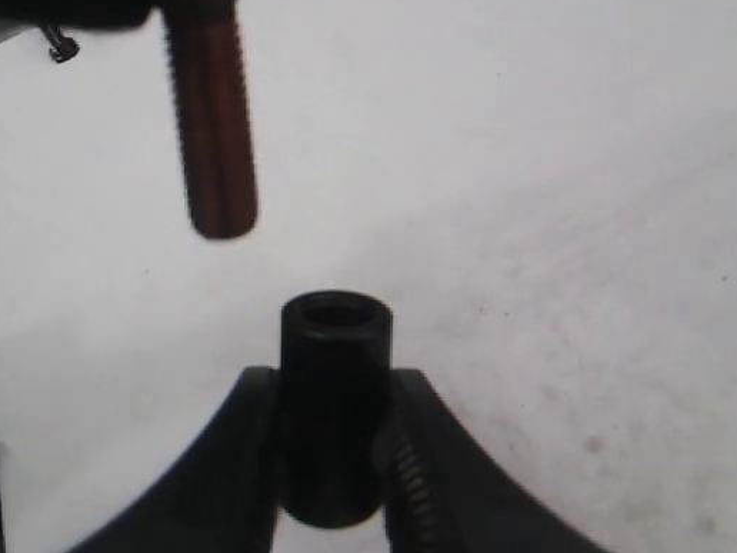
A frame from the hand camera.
**What's the depth to the spot at (239, 249) in metres? Number only.**
0.441

**distance camera the spot at (194, 56)
Report lengths in metres. Number only.**
0.082

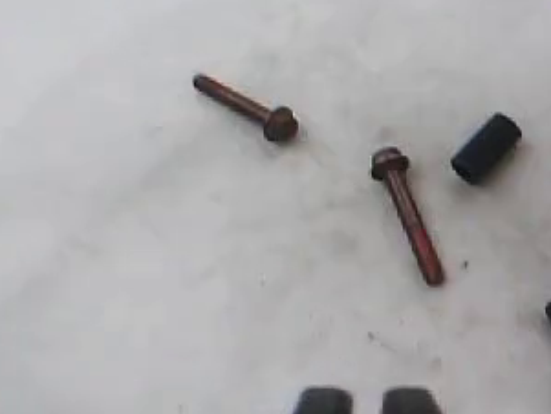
**What's the depth to the spot at (211, 178) in metres? Number only.**
0.483

**distance camera the spot at (539, 4)
Report lengths in metres. Number only.**
0.467

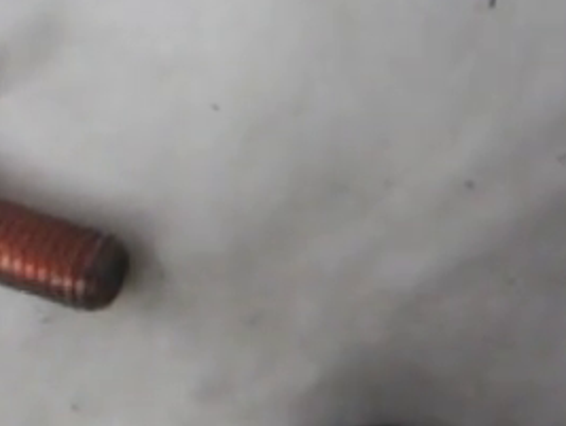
**What's the depth to the spot at (435, 121) in metres? Number only.**
0.115

**distance camera the spot at (138, 138)
Report lengths in metres. Number only.**
0.128

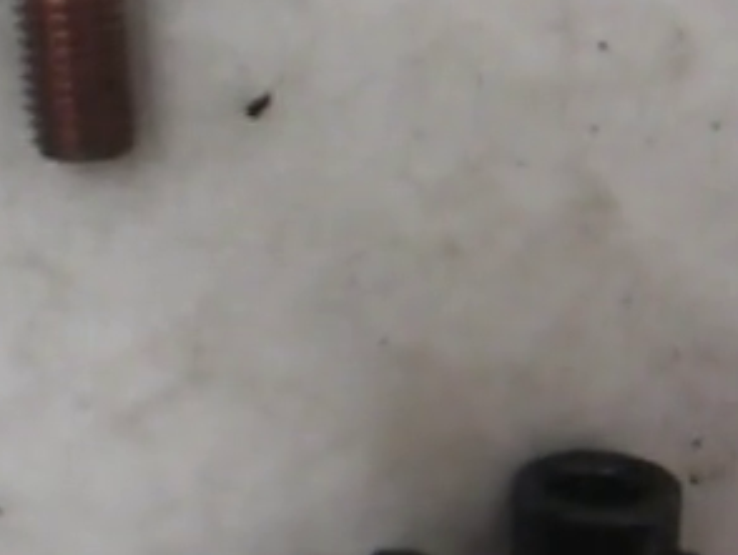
**What's the depth to the spot at (601, 548) in metres? Number only.**
0.119

**distance camera the spot at (387, 189)
Report lengths in metres. Number only.**
0.127

